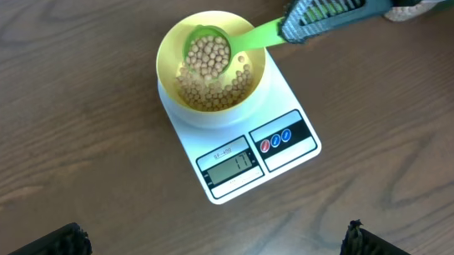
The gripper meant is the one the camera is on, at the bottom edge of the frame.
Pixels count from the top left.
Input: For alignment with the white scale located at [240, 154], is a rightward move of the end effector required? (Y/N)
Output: Y
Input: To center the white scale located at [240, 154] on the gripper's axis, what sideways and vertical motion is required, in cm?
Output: You'd move 2.8 centimeters right and 8.0 centimeters down.
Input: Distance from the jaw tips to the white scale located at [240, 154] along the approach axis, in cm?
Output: Around 22.1 centimeters to go.
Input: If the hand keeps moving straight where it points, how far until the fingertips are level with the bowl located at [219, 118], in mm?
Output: 208 millimeters more.
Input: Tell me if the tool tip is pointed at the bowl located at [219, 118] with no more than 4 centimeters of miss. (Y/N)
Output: Y
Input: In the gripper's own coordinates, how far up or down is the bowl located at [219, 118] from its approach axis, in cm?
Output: Shift 2.9 centimeters down.
